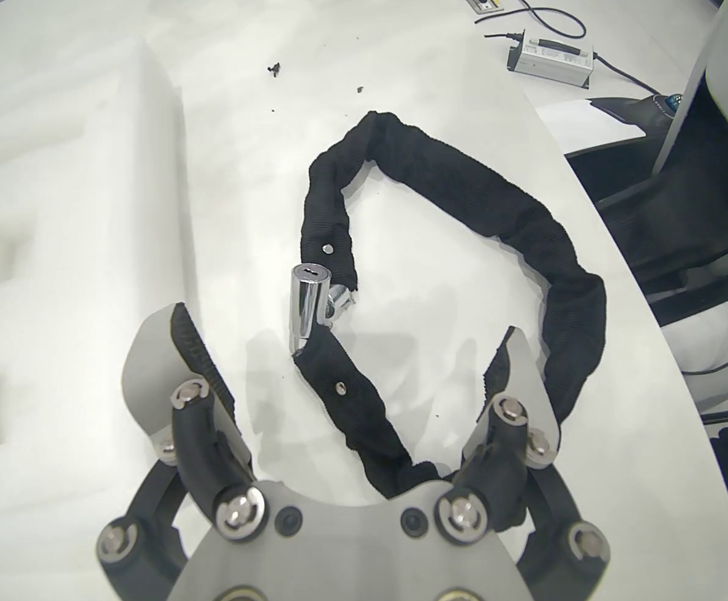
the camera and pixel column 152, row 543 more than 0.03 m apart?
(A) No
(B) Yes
(B)
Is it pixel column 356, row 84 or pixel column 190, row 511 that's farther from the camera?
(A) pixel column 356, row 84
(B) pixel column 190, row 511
(A)
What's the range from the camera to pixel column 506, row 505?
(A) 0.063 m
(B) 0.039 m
(A)
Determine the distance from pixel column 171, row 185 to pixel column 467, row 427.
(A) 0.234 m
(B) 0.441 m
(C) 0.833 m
(A)
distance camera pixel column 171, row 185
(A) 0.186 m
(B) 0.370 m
(A)
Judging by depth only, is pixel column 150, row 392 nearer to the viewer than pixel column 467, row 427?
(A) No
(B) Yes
(B)
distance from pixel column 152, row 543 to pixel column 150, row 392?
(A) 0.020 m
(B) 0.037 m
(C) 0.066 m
(B)
